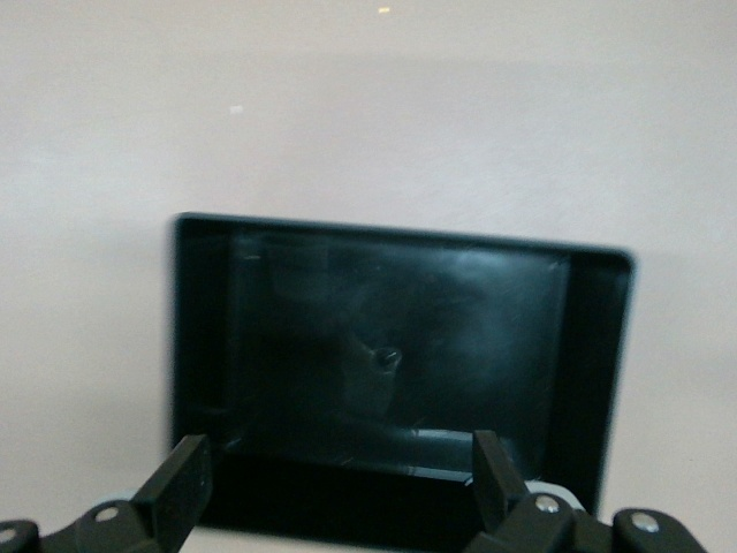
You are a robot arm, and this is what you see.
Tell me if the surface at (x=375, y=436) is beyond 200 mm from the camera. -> yes
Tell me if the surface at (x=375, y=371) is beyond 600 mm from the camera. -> no
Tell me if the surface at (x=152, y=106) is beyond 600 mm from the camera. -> no
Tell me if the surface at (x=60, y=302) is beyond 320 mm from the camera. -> yes
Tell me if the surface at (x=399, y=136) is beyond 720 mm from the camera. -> no
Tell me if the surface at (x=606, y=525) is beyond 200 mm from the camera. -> no
